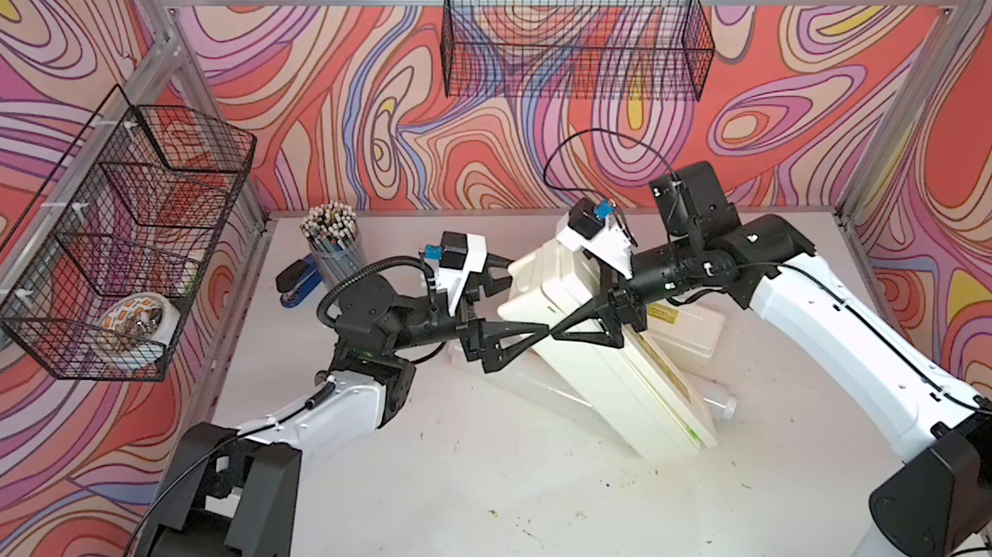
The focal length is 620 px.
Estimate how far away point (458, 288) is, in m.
0.67
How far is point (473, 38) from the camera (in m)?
1.00
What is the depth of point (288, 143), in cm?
113.7
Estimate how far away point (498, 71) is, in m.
1.03
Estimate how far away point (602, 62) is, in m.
1.03
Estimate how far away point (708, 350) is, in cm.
93.1
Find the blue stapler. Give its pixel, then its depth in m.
(293, 279), 1.066 m
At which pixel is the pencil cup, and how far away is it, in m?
(331, 231), 0.950 m
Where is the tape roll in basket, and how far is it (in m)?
(148, 317), 0.743 m
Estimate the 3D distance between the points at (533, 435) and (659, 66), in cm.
63.6
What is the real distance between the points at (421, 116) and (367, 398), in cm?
62.7
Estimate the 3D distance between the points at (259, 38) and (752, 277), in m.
0.85
